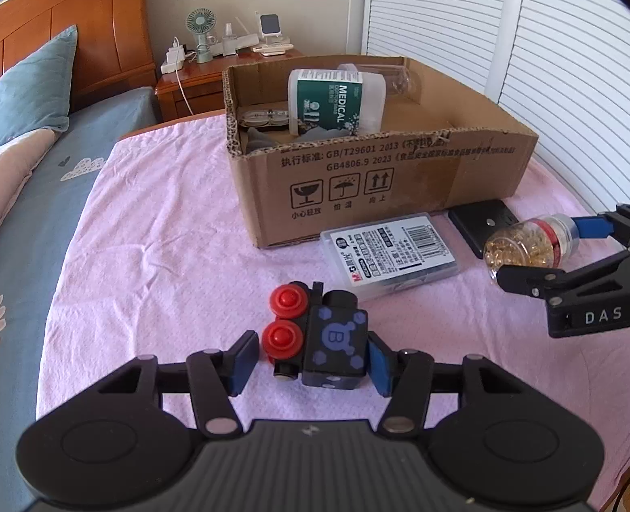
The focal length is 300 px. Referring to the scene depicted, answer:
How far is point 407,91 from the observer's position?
0.37 meters

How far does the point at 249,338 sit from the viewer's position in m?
0.12

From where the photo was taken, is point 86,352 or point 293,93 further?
point 293,93

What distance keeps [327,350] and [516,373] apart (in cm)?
12.4

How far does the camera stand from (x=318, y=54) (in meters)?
1.09

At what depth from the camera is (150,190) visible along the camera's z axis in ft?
0.84

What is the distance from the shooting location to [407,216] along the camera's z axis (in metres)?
0.21

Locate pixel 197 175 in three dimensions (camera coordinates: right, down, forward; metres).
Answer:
(-0.112, -0.078, 0.268)

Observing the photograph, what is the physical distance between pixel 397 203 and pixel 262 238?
9.9cm

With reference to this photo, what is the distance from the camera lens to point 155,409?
58mm

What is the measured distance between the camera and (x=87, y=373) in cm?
14.2

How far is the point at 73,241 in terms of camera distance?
21.5 cm

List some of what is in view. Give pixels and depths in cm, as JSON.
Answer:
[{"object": "open cardboard box", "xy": [395, 164], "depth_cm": 18.0}, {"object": "barcode label", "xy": [395, 253], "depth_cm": 19.3}, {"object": "bottle", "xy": [528, 245], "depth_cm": 15.9}]

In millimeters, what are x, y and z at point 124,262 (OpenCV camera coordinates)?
(-146, 4, 199)

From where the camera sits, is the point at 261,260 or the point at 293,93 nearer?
the point at 261,260

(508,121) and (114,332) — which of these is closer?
(114,332)

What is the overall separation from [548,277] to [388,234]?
4.38 inches

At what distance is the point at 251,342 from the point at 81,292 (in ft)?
0.54
